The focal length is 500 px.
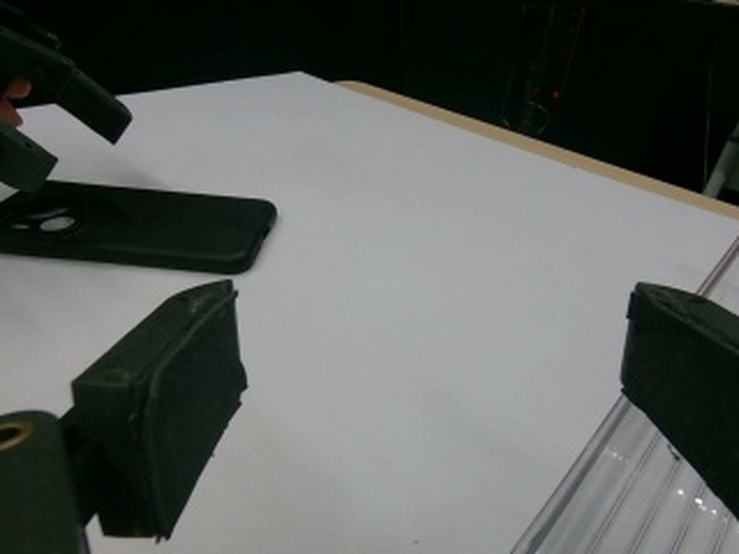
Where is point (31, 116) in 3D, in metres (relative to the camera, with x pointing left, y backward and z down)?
(0.310, -0.470, -0.148)

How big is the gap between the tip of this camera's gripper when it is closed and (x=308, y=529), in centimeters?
9.9

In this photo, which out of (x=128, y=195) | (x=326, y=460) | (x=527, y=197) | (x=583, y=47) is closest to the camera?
(x=326, y=460)

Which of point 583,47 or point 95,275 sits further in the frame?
point 583,47

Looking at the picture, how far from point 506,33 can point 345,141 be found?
51.69 inches

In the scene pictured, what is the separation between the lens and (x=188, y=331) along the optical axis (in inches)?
2.90

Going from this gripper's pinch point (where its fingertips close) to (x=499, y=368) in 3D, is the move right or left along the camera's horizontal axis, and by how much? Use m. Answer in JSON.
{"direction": "right", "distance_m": 0.047}

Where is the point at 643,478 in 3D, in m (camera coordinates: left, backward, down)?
(-0.103, -0.184, 0.076)

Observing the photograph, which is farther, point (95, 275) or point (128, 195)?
point (128, 195)

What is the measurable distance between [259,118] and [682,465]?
450 mm

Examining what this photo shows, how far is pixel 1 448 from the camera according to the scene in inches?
2.14

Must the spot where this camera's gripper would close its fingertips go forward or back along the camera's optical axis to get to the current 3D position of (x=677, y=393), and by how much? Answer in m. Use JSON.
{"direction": "back", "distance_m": 0.030}

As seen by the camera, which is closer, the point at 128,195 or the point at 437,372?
the point at 437,372

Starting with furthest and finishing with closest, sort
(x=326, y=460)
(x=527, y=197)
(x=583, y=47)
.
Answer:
(x=583, y=47), (x=527, y=197), (x=326, y=460)

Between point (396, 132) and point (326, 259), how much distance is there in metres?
0.238

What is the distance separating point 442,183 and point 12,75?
28.2 cm

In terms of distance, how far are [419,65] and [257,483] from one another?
167.2cm

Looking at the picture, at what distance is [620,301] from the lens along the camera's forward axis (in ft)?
0.913

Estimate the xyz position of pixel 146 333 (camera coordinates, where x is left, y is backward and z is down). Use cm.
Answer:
(3.2, -7.3, 0.8)

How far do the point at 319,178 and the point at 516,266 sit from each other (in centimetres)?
17.2

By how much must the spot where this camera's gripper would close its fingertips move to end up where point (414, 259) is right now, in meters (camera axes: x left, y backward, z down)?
(-0.014, -0.192, -0.017)

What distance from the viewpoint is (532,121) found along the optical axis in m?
2.025

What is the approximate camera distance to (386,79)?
5.272 feet

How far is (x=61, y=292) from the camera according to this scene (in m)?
0.261

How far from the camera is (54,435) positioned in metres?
0.057

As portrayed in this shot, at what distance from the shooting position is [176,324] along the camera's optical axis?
0.075m

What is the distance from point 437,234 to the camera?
331 mm
